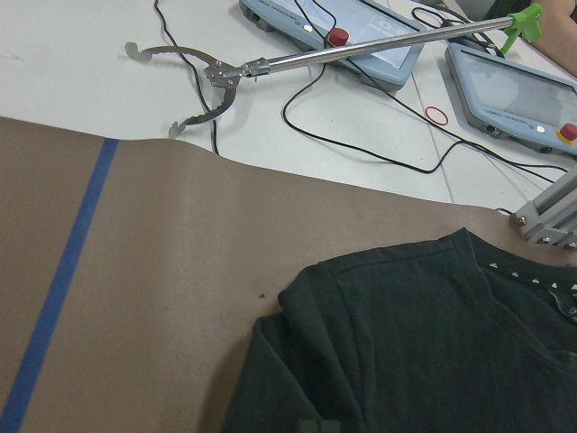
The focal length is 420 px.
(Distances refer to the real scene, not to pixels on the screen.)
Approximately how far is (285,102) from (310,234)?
314 mm

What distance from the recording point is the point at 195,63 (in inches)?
22.36

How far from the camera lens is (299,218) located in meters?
0.325

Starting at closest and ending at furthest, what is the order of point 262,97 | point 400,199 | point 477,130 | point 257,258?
point 257,258 < point 400,199 < point 262,97 < point 477,130

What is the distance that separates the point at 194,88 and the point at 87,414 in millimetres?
424

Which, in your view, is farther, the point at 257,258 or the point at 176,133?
the point at 176,133

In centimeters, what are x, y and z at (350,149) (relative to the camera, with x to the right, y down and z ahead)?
(8.3, -9.4, 56.6)

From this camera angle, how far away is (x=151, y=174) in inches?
11.96

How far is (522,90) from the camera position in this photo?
0.766 metres

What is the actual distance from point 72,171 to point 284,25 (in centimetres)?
46.7

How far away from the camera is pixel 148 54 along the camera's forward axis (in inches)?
21.03

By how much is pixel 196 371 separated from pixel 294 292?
0.075 meters

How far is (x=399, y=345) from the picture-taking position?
281mm

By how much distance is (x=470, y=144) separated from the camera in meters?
0.659

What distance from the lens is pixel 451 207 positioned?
38.5 cm

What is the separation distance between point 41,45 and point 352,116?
16.09 inches

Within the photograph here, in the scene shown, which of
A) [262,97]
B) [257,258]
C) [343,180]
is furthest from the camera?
[262,97]

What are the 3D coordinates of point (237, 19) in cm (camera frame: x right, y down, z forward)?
(-8.2, -31.9, 67.0)

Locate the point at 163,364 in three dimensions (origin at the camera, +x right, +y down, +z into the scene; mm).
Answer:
(-69, 81, 233)

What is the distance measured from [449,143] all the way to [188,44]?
41.2 cm

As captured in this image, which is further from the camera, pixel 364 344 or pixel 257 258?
pixel 257 258

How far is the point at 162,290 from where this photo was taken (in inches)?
10.16

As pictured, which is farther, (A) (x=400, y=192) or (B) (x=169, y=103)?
(A) (x=400, y=192)
